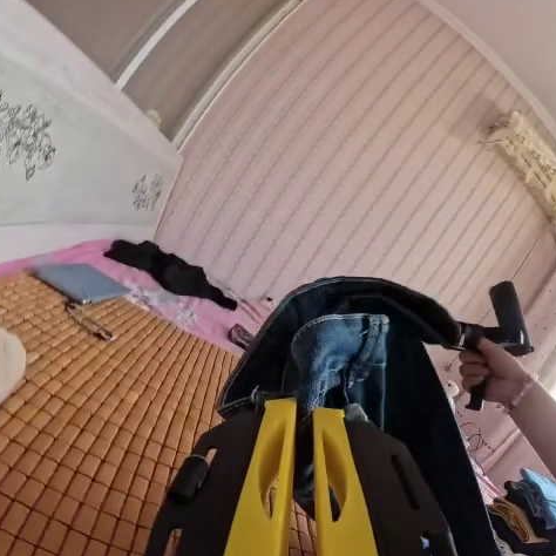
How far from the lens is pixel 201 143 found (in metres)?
2.200

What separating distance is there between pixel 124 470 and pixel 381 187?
2.326 m

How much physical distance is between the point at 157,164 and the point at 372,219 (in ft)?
4.667

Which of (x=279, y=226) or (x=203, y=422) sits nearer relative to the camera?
(x=203, y=422)

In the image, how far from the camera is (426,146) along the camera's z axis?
7.528ft

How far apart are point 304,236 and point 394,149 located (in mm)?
915

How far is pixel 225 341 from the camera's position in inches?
45.54

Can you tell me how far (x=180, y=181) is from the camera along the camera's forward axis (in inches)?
86.90

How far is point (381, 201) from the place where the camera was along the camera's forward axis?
2318 millimetres

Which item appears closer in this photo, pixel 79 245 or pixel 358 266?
pixel 79 245

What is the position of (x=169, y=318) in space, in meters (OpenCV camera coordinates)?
(-0.362, 0.119, 1.082)

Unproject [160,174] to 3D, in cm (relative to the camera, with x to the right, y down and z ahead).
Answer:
(-63.4, -59.6, 179.0)

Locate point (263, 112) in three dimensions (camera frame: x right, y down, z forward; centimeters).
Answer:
(-11.6, -114.6, 221.5)

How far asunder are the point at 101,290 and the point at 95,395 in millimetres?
501

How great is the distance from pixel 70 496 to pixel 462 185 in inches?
110.38

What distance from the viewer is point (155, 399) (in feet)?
1.971

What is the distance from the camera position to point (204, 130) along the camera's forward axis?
2.196 meters

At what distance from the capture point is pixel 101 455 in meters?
0.390

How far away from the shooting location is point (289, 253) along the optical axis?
2302 mm

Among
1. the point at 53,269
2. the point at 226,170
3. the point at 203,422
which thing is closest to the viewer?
the point at 203,422

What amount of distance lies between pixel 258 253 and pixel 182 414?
68.43 inches

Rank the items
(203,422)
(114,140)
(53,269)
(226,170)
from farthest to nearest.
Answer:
1. (226,170)
2. (114,140)
3. (53,269)
4. (203,422)

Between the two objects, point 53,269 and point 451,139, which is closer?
point 53,269
